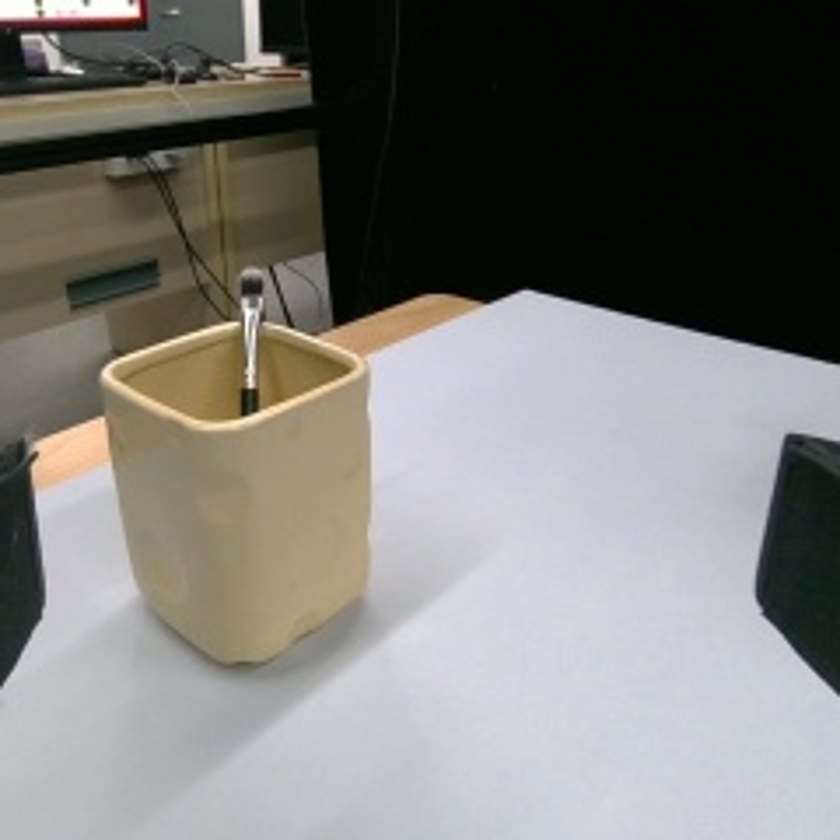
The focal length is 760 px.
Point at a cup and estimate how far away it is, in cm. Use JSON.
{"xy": [246, 488], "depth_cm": 25.1}
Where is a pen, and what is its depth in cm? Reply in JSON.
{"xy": [250, 281], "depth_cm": 31.7}
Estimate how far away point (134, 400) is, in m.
0.26
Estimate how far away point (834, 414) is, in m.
0.46
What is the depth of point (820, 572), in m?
0.08
